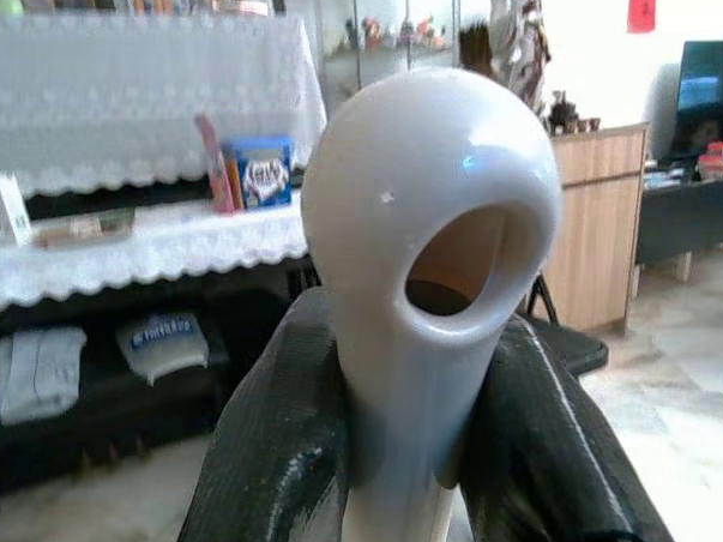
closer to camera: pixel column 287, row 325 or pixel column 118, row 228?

pixel column 287, row 325

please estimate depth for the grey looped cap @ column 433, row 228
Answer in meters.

0.055

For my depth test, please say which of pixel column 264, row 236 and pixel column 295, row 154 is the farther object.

pixel column 295, row 154

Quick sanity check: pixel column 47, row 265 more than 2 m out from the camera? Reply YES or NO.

NO

